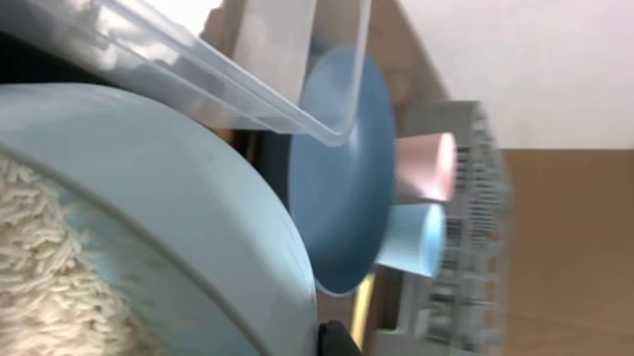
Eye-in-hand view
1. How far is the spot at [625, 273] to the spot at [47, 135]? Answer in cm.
117.2
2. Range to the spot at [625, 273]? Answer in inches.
37.8
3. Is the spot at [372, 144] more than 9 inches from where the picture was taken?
yes
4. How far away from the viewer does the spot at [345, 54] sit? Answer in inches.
9.8
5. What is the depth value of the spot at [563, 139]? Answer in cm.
100.6
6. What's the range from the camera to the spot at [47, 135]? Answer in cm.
6.1
